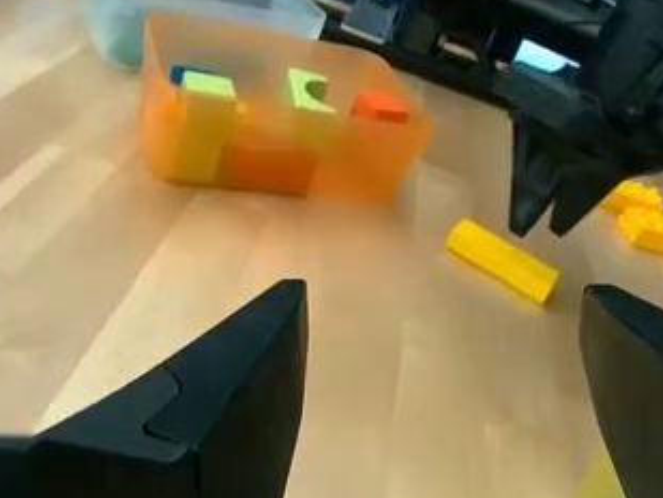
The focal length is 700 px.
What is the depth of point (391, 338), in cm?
37.9
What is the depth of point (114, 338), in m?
0.315
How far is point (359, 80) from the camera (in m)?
0.539
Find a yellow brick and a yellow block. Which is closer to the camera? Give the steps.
Yellow brick: pixel (661, 232), depth ≈ 58.1 cm
Yellow block: pixel (533, 277), depth ≈ 45.7 cm
Compare the depths: 45.7 < 58.1
Closer: yellow block
